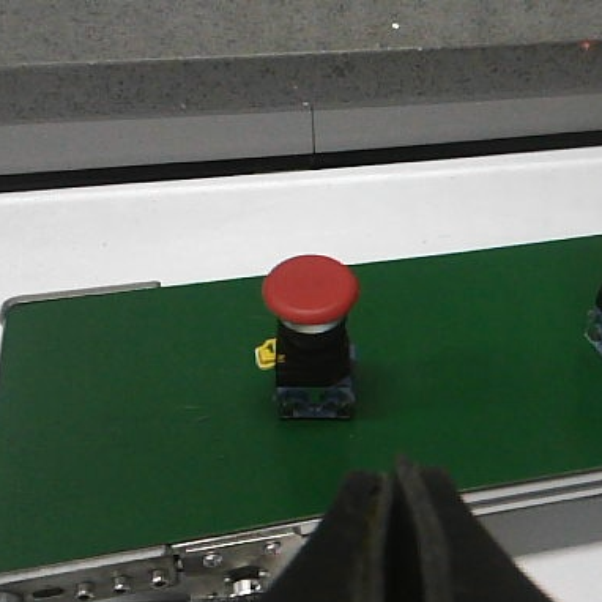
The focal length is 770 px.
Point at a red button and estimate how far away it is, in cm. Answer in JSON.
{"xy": [309, 290], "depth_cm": 30.5}
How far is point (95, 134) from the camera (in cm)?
54.1
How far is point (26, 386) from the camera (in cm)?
36.2
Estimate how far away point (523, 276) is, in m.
0.42
